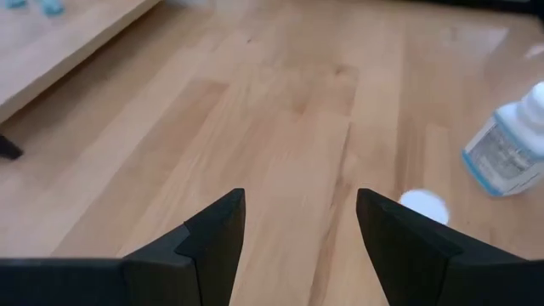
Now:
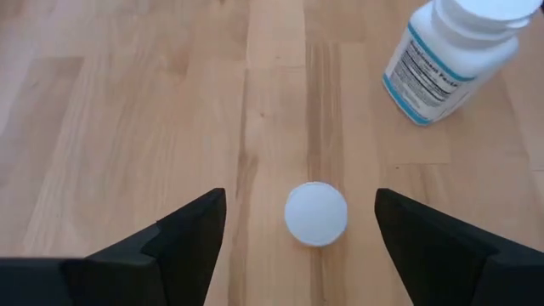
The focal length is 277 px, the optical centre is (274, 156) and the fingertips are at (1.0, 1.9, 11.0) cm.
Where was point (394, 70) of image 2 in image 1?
[475, 147]
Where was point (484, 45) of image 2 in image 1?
out of view
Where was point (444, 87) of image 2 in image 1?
[520, 163]
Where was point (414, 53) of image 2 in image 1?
[496, 134]
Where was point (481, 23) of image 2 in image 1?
out of view
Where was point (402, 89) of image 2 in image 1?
[479, 162]
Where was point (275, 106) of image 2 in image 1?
[370, 152]
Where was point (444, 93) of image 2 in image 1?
[519, 168]
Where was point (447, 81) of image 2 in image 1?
[523, 158]
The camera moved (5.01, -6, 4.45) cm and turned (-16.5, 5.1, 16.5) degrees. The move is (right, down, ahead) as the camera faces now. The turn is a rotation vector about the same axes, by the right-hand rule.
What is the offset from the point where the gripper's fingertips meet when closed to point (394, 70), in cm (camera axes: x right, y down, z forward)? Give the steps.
Match in image 1: (475, 147)
Lens distortion: small
Corrected for the turn = (475, 147) rotated by (16.5, -5.1, -16.5) degrees = (432, 12)
Shift in y = 12 − 70 = -58 px
Pixels from centre = 12 − 156 = -144 px
Depth = (focal length × move down − pixels from centre × move ahead) / shift = (277 × (-6) − (-144) × 4.45) / (-58) = (-1662 − (-640.8)) / (-58) = -1021.2 / (-58) = 17.6 cm
Right of the camera = (x − centre x) × depth / focal length = (394 − 274) × 17.6 / 277 = 7.6 cm
Down from the camera = (y − centre y) × depth / focal length = (70 − 156) × 17.6 / 277 = -5.5 cm
From the fingertips = (right, down, depth) − fingertips = (7.6, -5.5, 17.6) − (1.0, 1.9, 11.0) = (6.6, -7.4, 6.6) cm
Between the fingers? no
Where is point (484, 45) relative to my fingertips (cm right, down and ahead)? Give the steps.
Match in image 1: out of view, so can't triangulate
Estimated depth ≈ 12.6 cm
Right of the camera ≈ 9.7 cm
Down from the camera ≈ -5.1 cm
From the fingertips = (right, down, depth) − fingertips = (9.7, -5.1, 12.6) − (1.0, 1.9, 11.0) = (8.7, -7.0, 1.6) cm
Between the fingers? no
